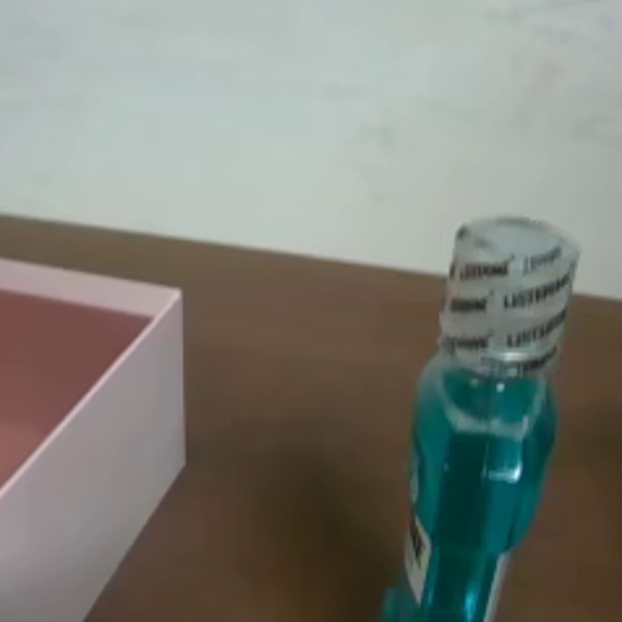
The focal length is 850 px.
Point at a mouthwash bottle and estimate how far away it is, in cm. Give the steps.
Position in the image: (484, 427)
Edges: (412, 487), (536, 506)
Apparent size = √((536 − 412)² + (506 − 487)²) = 125 px
Actual size ≈ 3.2 cm
Depth = focal length × actual size / apparent size = 850 × 3.2 / 125 = 21.8 cm
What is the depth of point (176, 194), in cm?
64.5
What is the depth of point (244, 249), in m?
0.652
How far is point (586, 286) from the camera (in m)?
0.612
